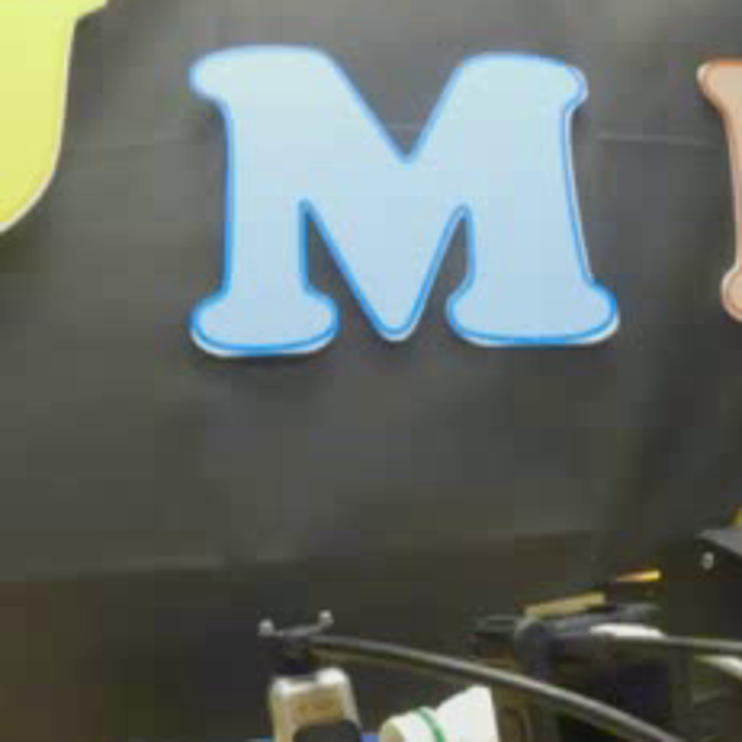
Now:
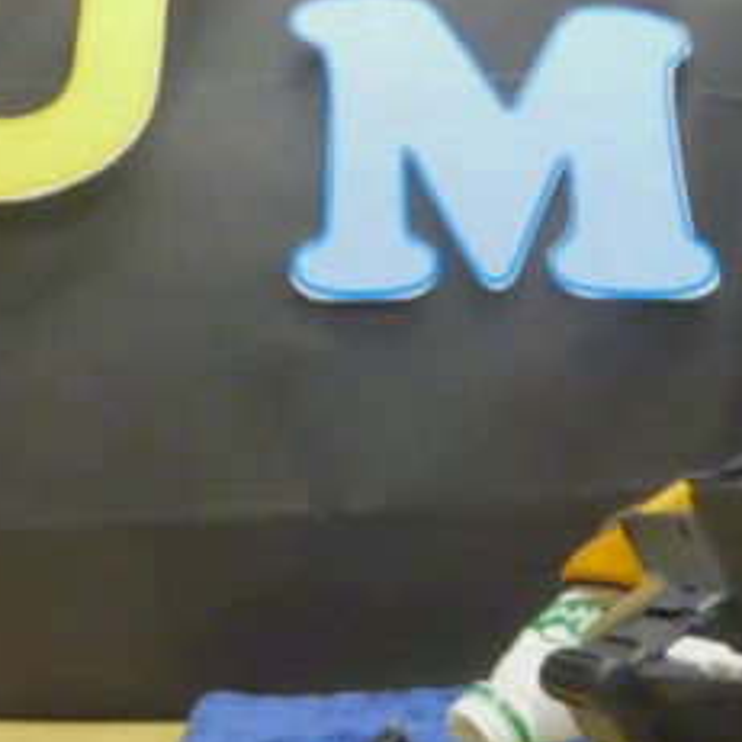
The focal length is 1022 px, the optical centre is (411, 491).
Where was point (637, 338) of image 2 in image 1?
[538, 385]
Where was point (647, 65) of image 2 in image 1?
[544, 111]
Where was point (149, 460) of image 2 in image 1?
[57, 516]
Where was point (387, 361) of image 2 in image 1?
[289, 414]
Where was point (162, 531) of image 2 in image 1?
[72, 585]
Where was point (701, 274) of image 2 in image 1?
[601, 318]
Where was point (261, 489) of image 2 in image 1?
[168, 542]
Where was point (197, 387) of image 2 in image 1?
[102, 442]
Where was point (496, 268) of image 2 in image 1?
[395, 318]
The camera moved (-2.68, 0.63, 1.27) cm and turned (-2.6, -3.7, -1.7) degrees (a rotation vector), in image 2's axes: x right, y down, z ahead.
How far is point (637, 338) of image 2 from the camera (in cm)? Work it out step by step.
Same point in image 1: (538, 385)
Lens distortion: too large to triangulate
Depth by eye ≈ 93.8 cm
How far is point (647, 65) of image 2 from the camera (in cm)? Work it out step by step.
Same point in image 1: (544, 111)
Lens distortion: too large to triangulate
Depth by eye ≈ 95.5 cm
